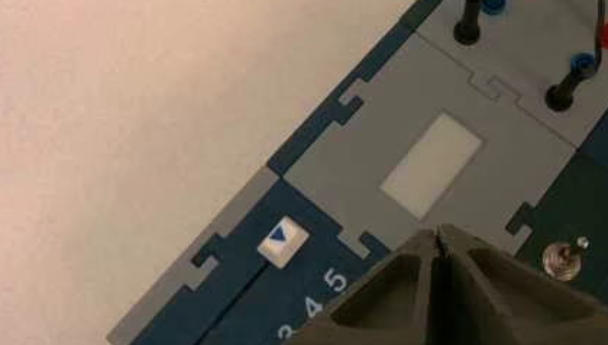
Question: Work out how far the surface at (517,51) is from the camera's viewpoint. Tell me briefly.
Answer: Roughly 12 inches from the viewpoint.

Question: Has the surface at (510,65) got more than 20 inches of space between it and the camera? Write 1 for yes and 0 for no.
Answer: 0

Question: farther from camera: the surface at (74,67) or the surface at (545,187)? Tell me briefly.
Answer: My answer is the surface at (74,67).

Question: Find the distance between the surface at (242,126) and the camera. Tell me briefly.
Answer: Maybe 16 inches.

Question: What's the camera's distance to the surface at (225,223)? Tell me briefly.
Answer: I'd estimate 11 inches.

Question: Give me the depth of the surface at (566,177). Tell me briefly.
Answer: It's about 11 inches away.

